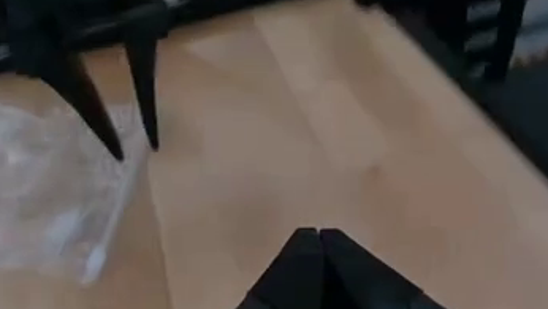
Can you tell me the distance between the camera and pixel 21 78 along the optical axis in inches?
19.14

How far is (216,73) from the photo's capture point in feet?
1.50

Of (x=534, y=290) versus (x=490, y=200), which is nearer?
(x=534, y=290)

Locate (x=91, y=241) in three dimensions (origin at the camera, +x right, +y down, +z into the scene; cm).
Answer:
(-12.1, 5.8, 33.8)

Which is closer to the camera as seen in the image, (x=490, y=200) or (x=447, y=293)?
(x=447, y=293)

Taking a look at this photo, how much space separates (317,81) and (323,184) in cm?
11.5

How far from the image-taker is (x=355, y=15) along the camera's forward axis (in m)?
0.51

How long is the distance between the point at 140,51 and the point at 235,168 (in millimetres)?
114

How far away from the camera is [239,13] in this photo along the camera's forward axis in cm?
52.9

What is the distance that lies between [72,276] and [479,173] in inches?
10.78

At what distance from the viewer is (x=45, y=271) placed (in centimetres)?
32.4

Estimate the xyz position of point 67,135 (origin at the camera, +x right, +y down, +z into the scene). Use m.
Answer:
(-0.169, -0.015, 0.418)

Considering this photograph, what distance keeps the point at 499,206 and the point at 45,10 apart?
0.28 m

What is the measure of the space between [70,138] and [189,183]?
0.12 m

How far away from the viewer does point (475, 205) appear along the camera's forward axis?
326mm

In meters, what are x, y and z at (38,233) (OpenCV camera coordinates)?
(-0.161, 0.054, 0.347)

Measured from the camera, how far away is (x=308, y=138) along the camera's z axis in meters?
0.39

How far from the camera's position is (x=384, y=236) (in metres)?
0.32

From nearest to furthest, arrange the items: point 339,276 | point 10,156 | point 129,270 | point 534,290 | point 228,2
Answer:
point 339,276 < point 534,290 < point 129,270 < point 10,156 < point 228,2

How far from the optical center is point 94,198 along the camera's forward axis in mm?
364

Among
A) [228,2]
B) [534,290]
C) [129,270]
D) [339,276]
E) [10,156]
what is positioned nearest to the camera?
[339,276]

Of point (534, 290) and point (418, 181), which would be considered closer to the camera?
point (534, 290)

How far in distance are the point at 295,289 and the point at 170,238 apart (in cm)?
26.8
